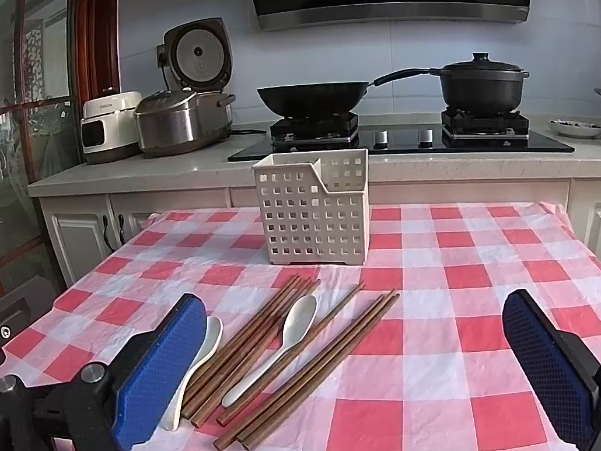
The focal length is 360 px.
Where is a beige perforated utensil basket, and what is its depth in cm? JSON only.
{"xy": [312, 196], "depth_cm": 46.8}
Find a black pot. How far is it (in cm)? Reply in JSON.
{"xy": [481, 85], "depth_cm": 81.9}
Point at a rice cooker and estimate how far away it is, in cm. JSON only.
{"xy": [108, 125], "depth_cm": 96.0}
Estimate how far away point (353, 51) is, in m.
1.183
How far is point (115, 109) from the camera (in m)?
0.977
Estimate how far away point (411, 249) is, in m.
0.531
